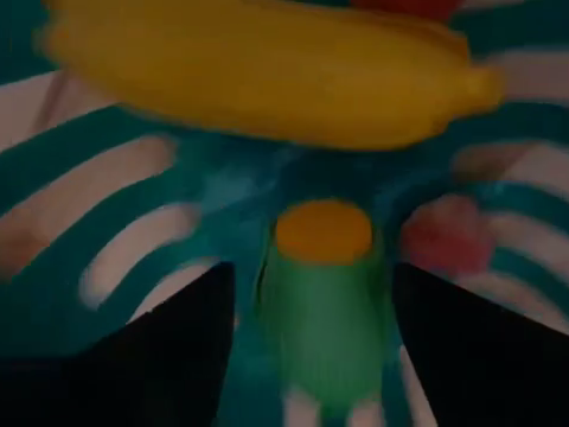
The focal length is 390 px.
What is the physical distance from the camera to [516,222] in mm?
142

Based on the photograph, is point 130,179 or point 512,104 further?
point 130,179

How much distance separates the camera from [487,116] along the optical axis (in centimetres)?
12.3

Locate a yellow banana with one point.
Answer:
(267,69)

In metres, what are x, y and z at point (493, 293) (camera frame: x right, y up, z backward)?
(0.087, -0.033, -0.159)

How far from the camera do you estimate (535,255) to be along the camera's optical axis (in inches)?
5.85

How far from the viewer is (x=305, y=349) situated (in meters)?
0.104

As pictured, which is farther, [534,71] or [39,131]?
[39,131]

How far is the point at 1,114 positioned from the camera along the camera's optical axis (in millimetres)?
137

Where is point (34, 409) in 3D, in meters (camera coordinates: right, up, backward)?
(-0.024, -0.019, -0.036)

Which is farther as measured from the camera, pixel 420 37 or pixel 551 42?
pixel 551 42

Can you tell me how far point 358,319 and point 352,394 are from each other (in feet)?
0.071

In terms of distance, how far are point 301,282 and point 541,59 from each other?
0.319 ft

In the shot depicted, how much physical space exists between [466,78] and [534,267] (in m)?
0.106

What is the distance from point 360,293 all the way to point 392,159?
0.051 m

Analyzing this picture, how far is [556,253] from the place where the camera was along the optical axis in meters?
0.147

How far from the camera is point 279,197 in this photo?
0.450 feet

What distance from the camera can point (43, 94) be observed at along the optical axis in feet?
0.432
